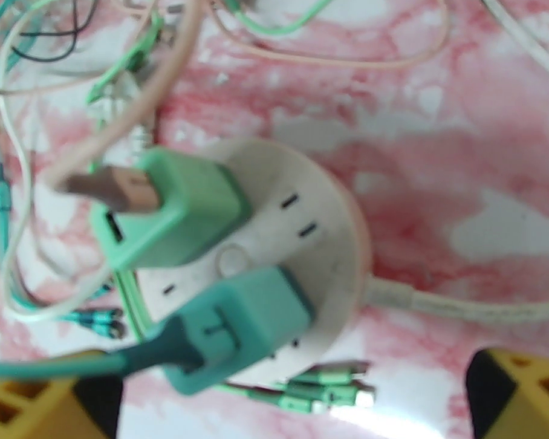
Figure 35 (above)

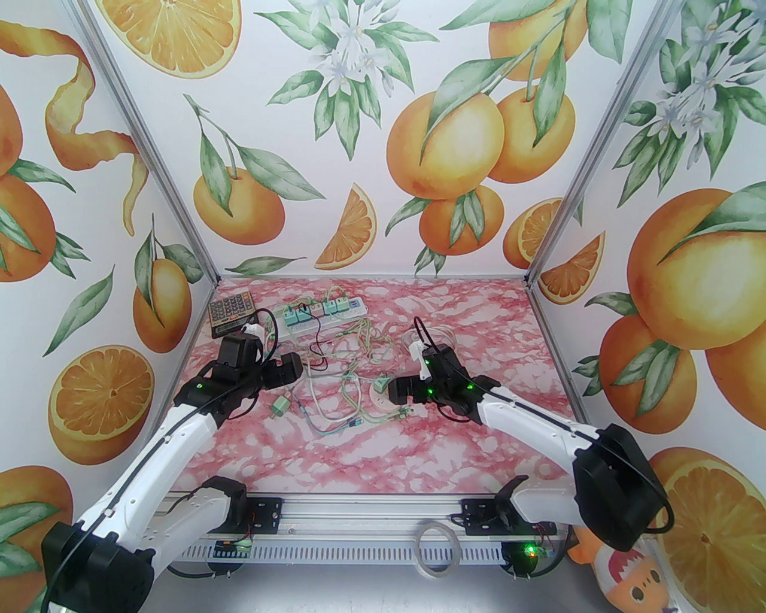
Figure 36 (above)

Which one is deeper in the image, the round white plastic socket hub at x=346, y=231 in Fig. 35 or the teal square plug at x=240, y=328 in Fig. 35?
The round white plastic socket hub.
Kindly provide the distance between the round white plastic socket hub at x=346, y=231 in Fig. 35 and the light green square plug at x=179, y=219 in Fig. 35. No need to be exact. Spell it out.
Fifty-eight millimetres.
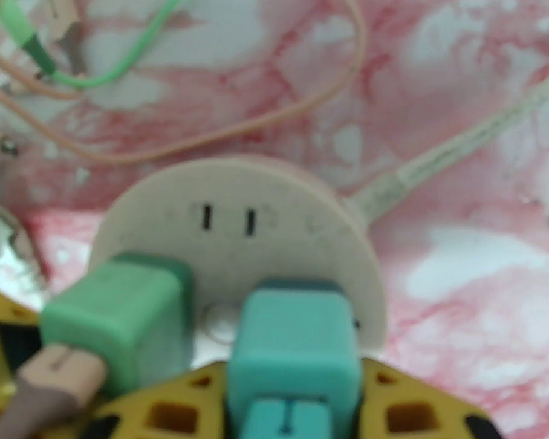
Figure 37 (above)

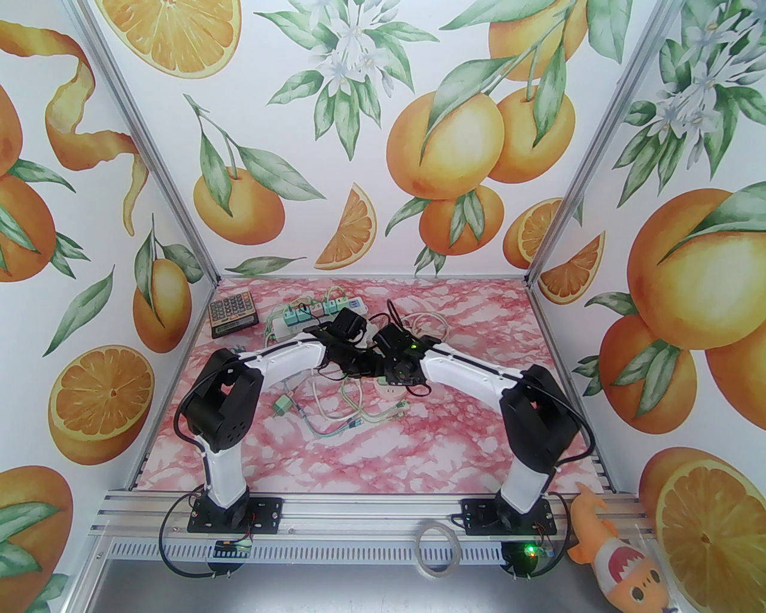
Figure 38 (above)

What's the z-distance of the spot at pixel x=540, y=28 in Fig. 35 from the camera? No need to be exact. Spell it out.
One hundred thirty-seven millimetres.
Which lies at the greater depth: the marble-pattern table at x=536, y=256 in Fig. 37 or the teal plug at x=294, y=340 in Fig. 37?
The marble-pattern table.
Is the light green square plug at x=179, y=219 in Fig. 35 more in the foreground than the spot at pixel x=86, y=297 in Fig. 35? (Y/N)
Y.
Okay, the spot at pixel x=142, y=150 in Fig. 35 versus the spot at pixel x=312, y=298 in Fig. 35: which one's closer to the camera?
The spot at pixel x=312, y=298 in Fig. 35.
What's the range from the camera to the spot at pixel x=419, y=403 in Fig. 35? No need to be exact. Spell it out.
One hundred fifty-four millimetres.
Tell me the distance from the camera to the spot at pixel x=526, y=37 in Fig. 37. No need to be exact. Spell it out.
One hundred twenty-seven millimetres.
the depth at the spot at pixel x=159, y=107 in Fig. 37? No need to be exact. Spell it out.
One hundred forty-three millimetres.
